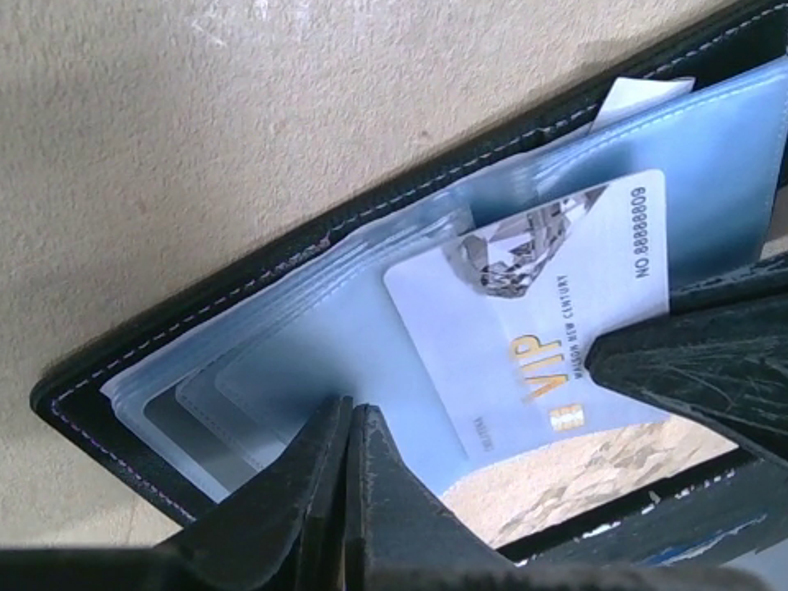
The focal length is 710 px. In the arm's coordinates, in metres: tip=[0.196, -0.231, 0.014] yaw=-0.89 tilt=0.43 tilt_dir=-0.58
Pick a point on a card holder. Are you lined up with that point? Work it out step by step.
Card holder: pixel (747, 36)
Going straight down, the gripper lands at: (334, 382)
Offset right in the picture ≈ 0.082 m
Offset up in the picture ≈ 0.069 m
Picture right, in the arm's axes = (cos(yaw), sin(yaw)) = (cos(-0.89), sin(-0.89)) = (0.629, -0.777)
Picture up, in the arm's axes = (-sin(yaw), cos(yaw)) = (0.777, 0.629)
Move = offset right × picture right + offset up × picture up = 0.082 × (0.629, -0.777) + 0.069 × (0.777, 0.629) = (0.105, -0.020) m
Target = tip + move = (0.196, -0.231) + (0.105, -0.020) = (0.301, -0.251) m
Distance to move = √(0.105² + (-0.020)²) = 0.107 m
Lined up (within 0.02 m)? 0.107 ≥ 0.02, so no
